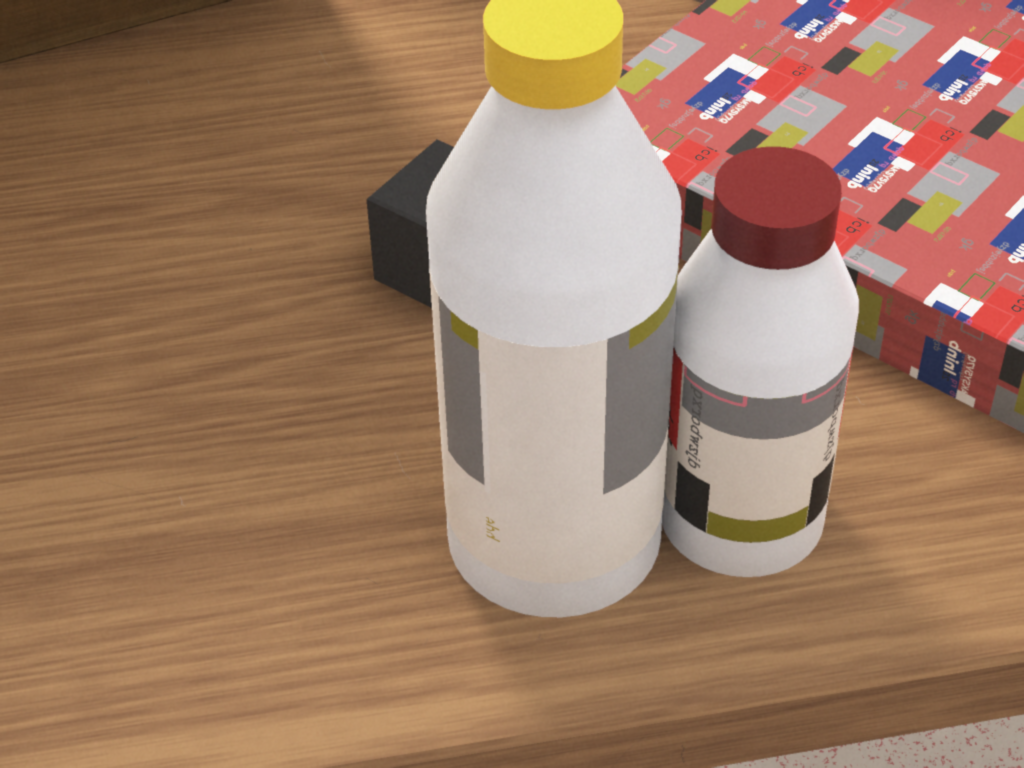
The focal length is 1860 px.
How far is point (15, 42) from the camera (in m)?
0.67
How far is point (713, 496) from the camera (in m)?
0.49
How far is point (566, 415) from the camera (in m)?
0.44
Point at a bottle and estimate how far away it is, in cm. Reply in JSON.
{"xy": [553, 318], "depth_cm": 42.0}
